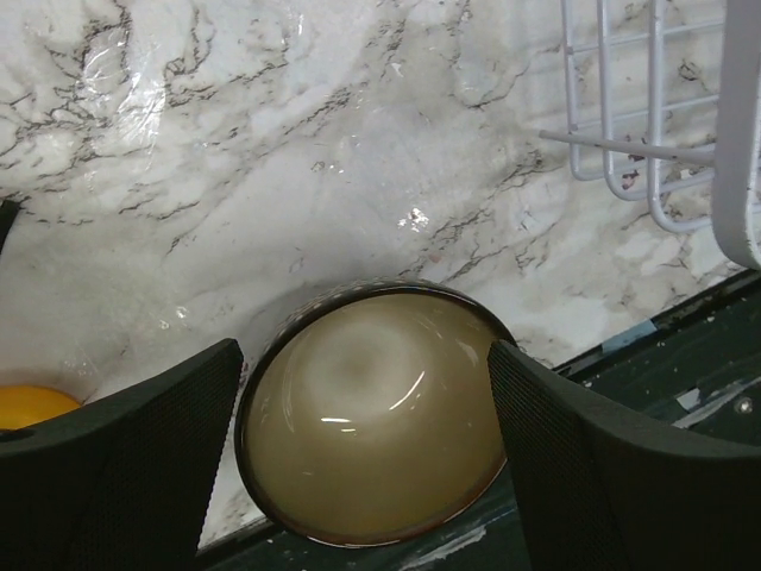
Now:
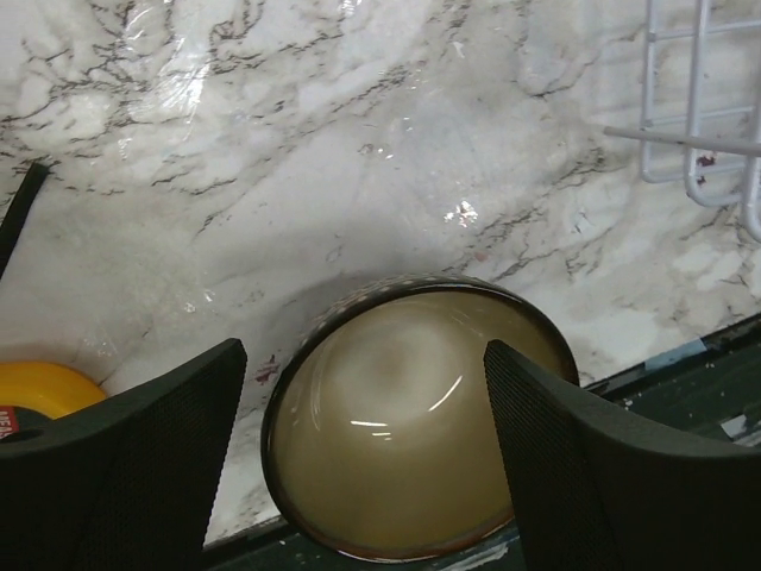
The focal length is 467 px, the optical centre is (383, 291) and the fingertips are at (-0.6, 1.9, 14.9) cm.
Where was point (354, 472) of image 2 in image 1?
[328, 467]
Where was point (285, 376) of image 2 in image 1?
[252, 382]
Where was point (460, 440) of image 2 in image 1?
[426, 431]
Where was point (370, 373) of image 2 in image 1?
[338, 373]
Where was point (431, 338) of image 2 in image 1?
[394, 338]
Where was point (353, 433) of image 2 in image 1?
[324, 430]
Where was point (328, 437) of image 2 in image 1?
[301, 435]
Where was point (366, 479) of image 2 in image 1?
[339, 473]
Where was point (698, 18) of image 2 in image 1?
[601, 32]
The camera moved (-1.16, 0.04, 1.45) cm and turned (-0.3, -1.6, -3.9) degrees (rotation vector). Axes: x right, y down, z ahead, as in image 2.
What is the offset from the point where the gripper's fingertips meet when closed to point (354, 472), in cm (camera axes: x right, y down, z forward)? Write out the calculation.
Match in image 1: (328, 467)
Lens distortion: small
Corrected for the turn = (328, 467) rotated by (0.3, 1.6, 3.9) degrees = (330, 460)
Parallax in x = 330 - 354 = -24 px
Pixels from centre = 330 - 383 = -53 px
Depth = (focal length × move right - pixels from centre × move ahead) / parallax = (467 × (-1.16) - (-53) × 1.45) / (-24) = (-541.72 - (-76.85)) / (-24) = -464.87 / (-24) = 19.4 cm
Right of the camera = (x - centre x) × depth / focal length = (354 - 383) × 19.4 / 467 = -1.2 cm
Down from the camera = (y - centre y) × depth / focal length = (472 - 291) × 19.4 / 467 = 7.5 cm
From the fingertips = (right, down, depth) - fingertips = (-1.2, 7.5, 19.4) - (-0.6, 1.9, 14.9) = (-0.6, 5.6, 4.5) cm
Between the fingers? no
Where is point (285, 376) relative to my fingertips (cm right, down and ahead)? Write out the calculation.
Match in image 1: (252, 382)
Lens distortion: small
Corrected for the turn = (252, 382) rotated by (0.3, 1.6, 3.9) degrees = (260, 370)
Parallax in x = 260 - 285 = -25 px
Pixels from centre = 260 - 383 = -123 px
Depth = (focal length × move right - pixels from centre × move ahead) / parallax = (467 × (-1.16) - (-123) × 1.45) / (-25) = (-541.72 - (-178.35)) / (-25) = -363.37 / (-25) = 14.5 cm
Right of the camera = (x - centre x) × depth / focal length = (285 - 383) × 14.5 / 467 = -3.0 cm
Down from the camera = (y - centre y) × depth / focal length = (376 - 291) × 14.5 / 467 = 2.6 cm
From the fingertips = (right, down, depth) - fingertips = (-3.0, 2.6, 14.5) - (-0.6, 1.9, 14.9) = (-2.4, 0.7, -0.4) cm
Between the fingers? maybe
